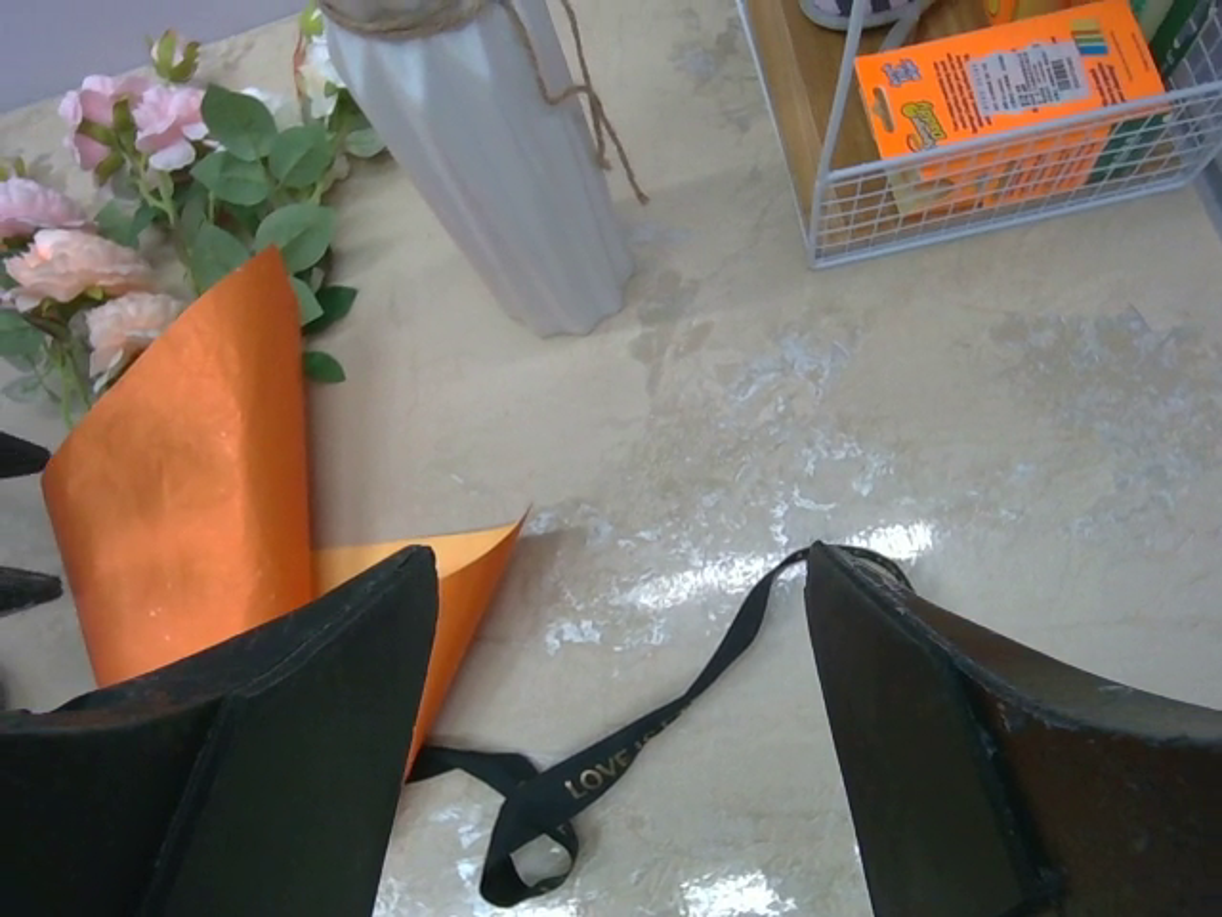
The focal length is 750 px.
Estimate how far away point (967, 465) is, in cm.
37.5
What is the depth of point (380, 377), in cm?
45.0
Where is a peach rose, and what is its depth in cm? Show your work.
Location: (69, 262)
Opposite edges: (73, 229), (81, 294)
Size in pixels = √((81 - 73)² + (294 - 229)²) = 65 px
Actual size ≈ 3.6 cm
Depth = focal length · actual size / size in pixels = 750 · 3.6 / 65 = 41.5 cm
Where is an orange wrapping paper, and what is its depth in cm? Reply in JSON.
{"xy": [176, 491], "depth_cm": 36.7}
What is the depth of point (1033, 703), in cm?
6.9
